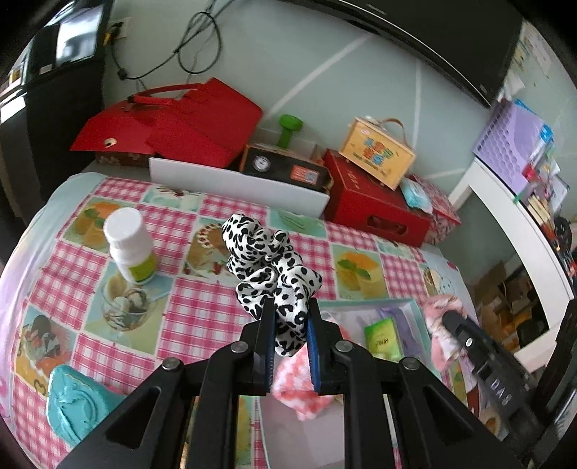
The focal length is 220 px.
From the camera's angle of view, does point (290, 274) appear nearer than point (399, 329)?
Yes

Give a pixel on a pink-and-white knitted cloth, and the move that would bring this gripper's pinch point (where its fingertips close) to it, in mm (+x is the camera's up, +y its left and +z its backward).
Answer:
(297,391), offset (-111, -10, -59)

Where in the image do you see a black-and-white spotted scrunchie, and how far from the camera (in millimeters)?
(270,260), 129 millimeters

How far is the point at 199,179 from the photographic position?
41.8 centimetres

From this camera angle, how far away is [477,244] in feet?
3.16

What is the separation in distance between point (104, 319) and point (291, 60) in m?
0.72

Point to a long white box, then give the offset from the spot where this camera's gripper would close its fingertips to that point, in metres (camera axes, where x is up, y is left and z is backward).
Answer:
(238, 186), offset (0.161, 0.101, -0.303)

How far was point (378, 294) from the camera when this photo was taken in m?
0.37

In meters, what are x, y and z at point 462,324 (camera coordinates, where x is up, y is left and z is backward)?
(-0.062, -0.142, -0.130)

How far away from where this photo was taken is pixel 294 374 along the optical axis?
19.8cm

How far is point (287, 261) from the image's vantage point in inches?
4.85

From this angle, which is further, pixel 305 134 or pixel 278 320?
pixel 305 134

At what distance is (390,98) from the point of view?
522 millimetres

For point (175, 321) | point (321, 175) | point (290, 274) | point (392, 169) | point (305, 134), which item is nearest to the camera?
point (290, 274)

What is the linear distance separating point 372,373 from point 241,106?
61.3cm

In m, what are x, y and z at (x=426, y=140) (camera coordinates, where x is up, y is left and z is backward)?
(0.384, -0.495, -0.609)

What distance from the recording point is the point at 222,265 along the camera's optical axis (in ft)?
1.04

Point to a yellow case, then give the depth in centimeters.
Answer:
(376, 153), 54.7 centimeters

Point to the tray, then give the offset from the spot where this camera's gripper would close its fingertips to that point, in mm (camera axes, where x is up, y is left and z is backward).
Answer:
(364, 305), offset (-55, -120, -192)

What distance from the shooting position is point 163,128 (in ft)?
1.14

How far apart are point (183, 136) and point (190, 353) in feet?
1.26

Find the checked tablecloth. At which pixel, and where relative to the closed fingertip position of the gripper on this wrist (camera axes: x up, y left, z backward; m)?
[202, 318], offset (-0.054, 0.109, -0.127)

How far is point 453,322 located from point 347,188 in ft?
1.36
